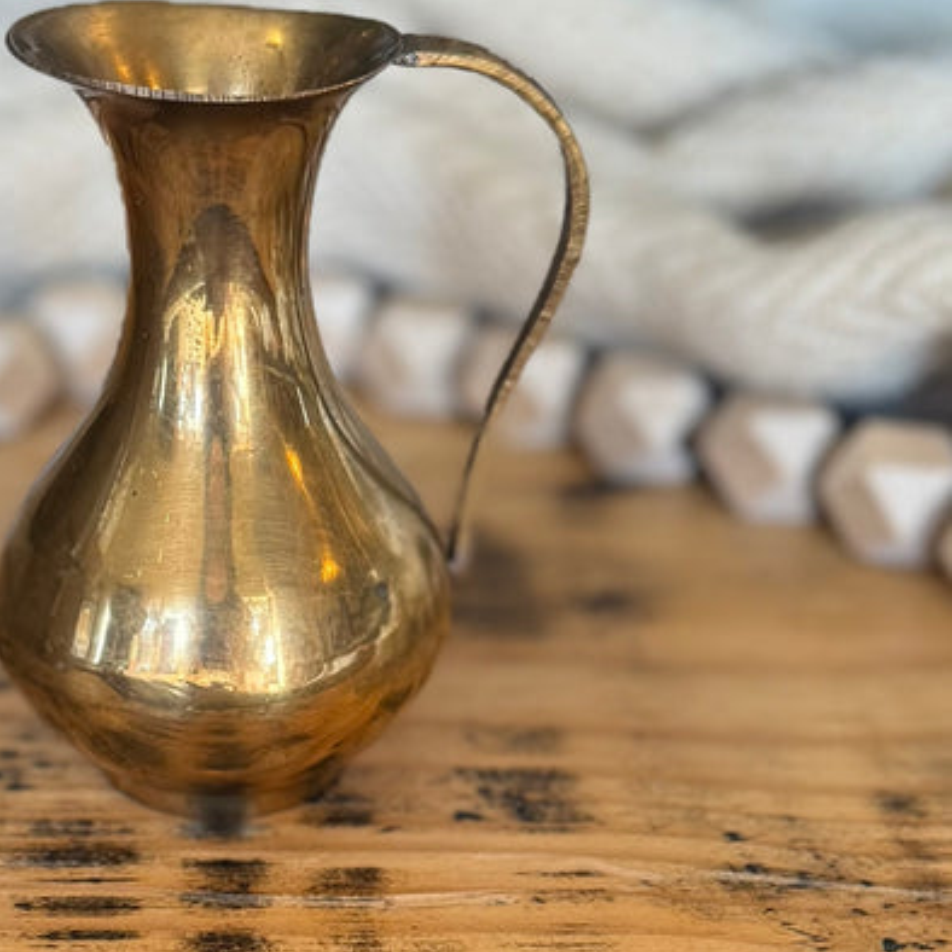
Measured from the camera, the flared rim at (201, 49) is 38.0 centimetres away.
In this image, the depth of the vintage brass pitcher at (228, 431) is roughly 36.7 centimetres.
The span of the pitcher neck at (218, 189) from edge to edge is 2.8 centimetres.
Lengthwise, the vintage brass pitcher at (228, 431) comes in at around 11.9 centimetres.
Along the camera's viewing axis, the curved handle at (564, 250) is 37.5 centimetres out.
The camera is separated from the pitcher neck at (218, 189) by 36.0 centimetres.
